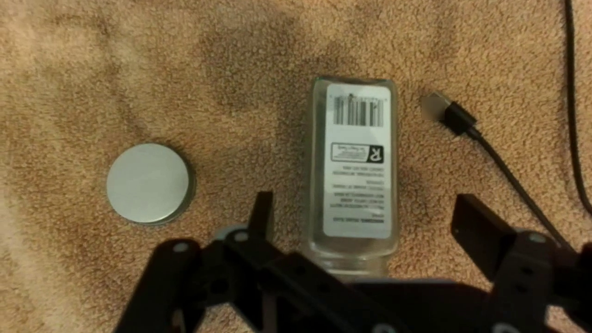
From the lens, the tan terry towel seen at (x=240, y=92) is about 8 inches away.
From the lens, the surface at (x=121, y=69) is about 8 inches away.
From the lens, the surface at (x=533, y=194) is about 8 inches away.
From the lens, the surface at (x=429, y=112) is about 8 inches away.
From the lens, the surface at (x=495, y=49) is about 8 inches away.
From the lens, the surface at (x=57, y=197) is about 7 inches away.
